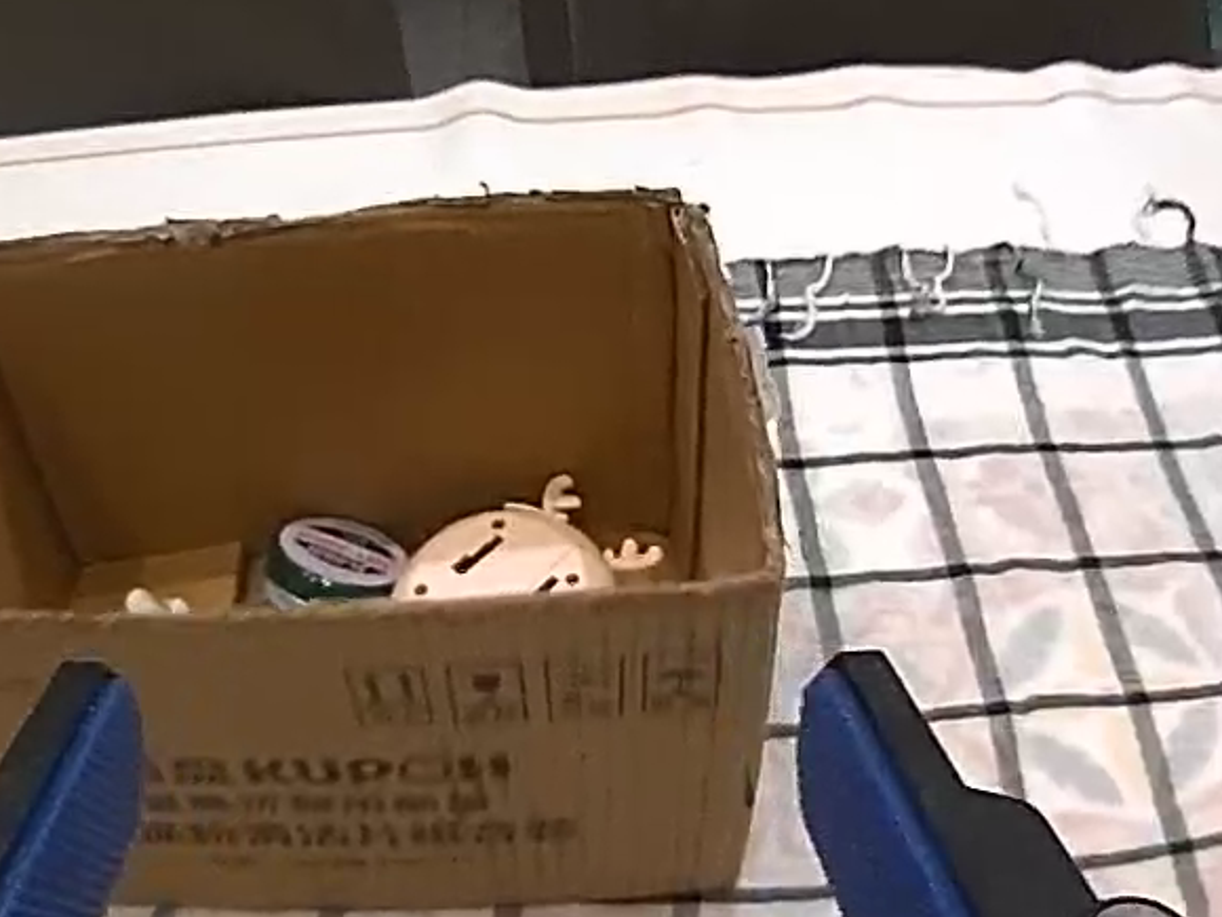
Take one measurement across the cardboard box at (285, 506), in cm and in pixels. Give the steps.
Physical size ≈ 19.9 cm
Opposite edges: (273, 223), (302, 906)
Size in the image = √((302 - 273)² + (906 - 223)²) = 684 px
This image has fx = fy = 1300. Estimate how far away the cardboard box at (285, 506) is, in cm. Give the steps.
Distance from the camera = focal length × physical size / size in the image = 1300 × 19.9 / 684 = 37.8 cm
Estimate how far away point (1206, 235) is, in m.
0.571
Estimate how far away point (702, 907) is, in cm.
35.0
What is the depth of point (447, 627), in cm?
26.3
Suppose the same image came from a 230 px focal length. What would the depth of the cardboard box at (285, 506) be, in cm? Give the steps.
Distance from the camera = focal length × physical size / size in the image = 230 × 19.9 / 684 = 6.7 cm
